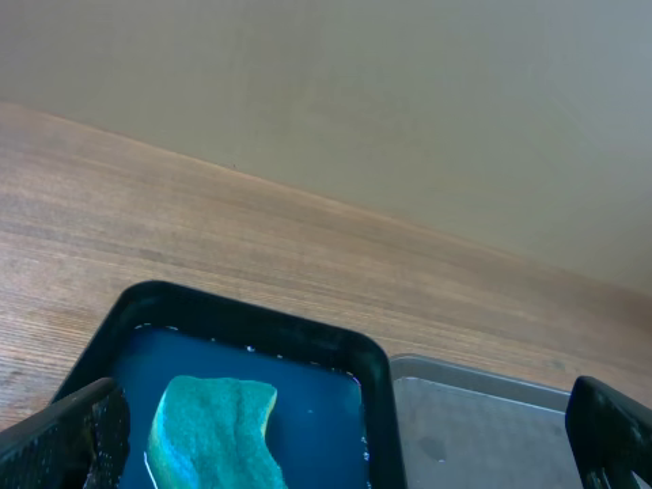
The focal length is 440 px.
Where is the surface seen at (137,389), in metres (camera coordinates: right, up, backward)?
(-0.115, -0.089, -0.275)

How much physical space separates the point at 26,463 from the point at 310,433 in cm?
23.7

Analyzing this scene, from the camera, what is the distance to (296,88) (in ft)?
1.82

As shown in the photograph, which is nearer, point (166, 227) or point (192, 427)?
point (192, 427)

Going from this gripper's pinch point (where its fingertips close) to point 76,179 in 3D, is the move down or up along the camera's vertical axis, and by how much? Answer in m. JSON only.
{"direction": "up", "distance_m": 0.100}

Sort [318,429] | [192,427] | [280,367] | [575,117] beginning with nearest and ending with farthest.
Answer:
[192,427] < [318,429] < [280,367] < [575,117]

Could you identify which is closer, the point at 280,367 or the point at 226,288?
the point at 280,367

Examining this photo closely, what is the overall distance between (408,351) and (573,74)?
1.412 feet

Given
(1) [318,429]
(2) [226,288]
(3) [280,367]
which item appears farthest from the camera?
(2) [226,288]

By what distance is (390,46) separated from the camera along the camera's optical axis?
1.742 feet

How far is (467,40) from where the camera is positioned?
0.53 metres

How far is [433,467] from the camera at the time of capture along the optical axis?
297 millimetres

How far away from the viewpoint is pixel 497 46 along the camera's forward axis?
53.2 cm

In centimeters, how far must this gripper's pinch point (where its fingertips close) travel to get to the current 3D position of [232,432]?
16.7

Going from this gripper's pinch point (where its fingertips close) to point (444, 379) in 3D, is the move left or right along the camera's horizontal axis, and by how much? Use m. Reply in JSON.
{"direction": "right", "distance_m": 0.098}

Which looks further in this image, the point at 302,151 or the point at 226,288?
the point at 302,151

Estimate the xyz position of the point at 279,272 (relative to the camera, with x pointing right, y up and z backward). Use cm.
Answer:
(-4.5, -2.7, -43.8)

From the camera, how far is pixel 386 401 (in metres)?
0.30

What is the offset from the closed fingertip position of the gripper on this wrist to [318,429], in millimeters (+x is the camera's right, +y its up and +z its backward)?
(-9, -88, -195)

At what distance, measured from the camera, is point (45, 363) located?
27.5 cm

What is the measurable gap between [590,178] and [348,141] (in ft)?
1.20

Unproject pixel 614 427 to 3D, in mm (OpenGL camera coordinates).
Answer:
(52, -33, -76)

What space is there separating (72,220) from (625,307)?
2.456 feet

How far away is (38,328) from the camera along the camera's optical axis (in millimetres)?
294

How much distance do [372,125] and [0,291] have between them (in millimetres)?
437

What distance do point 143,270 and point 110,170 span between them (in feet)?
0.59

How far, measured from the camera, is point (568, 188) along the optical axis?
637 millimetres
